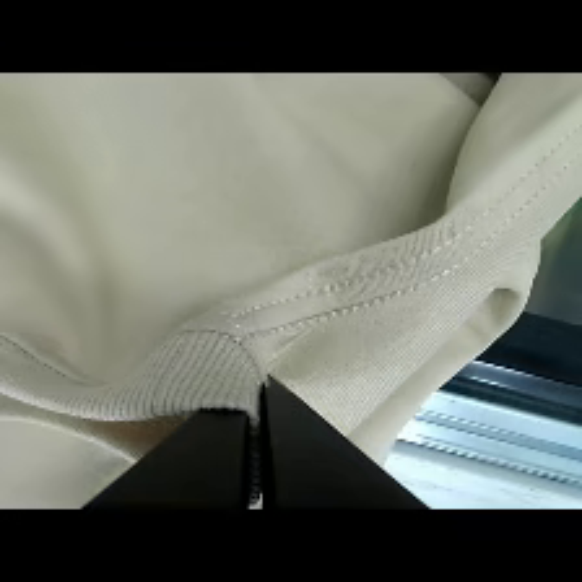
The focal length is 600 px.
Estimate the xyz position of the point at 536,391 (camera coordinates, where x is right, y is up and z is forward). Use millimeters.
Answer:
(166, -40, 349)

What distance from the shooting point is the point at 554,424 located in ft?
1.16

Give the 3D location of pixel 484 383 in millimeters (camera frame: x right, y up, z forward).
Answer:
(137, -36, 352)

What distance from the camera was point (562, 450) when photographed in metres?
0.36

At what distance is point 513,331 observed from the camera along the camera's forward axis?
0.34m

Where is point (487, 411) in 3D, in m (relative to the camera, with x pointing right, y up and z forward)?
(0.141, -0.053, 0.359)

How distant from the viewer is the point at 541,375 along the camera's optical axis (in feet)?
1.13

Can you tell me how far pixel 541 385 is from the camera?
347 millimetres

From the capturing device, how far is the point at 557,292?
32.6 cm

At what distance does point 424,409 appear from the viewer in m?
0.36

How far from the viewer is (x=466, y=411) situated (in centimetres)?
36.1

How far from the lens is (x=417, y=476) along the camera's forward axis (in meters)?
0.38

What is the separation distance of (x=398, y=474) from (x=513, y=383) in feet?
0.30
